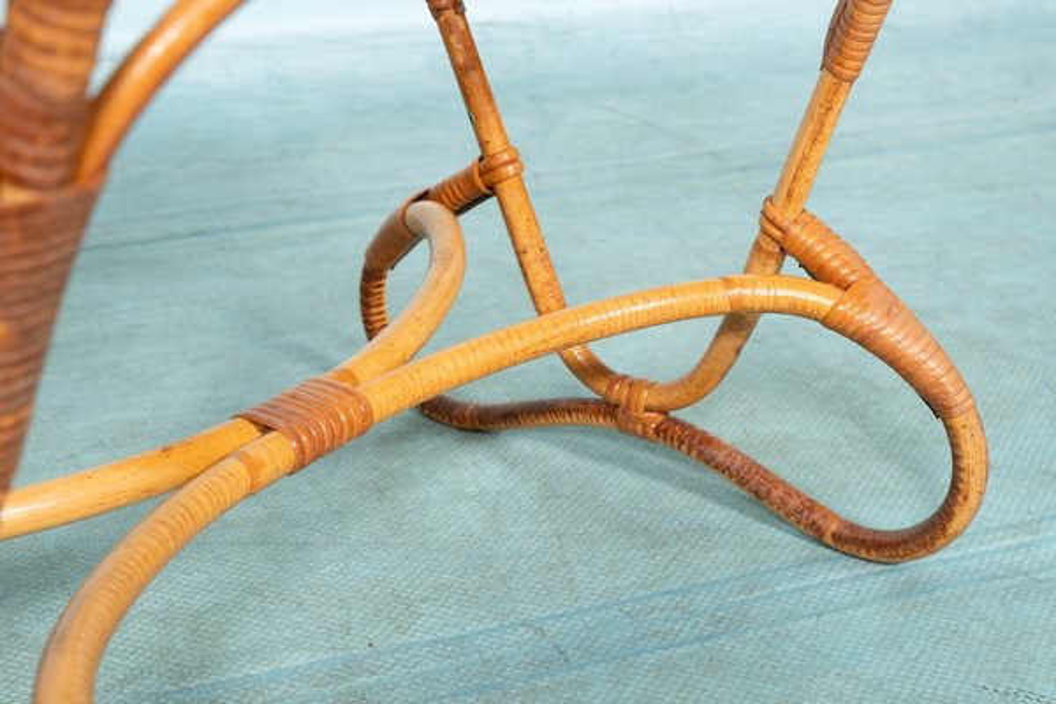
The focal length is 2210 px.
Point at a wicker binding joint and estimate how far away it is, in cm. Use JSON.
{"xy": [314, 418], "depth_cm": 131.5}
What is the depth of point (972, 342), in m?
1.887
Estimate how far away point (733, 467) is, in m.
1.599
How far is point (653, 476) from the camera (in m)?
1.670
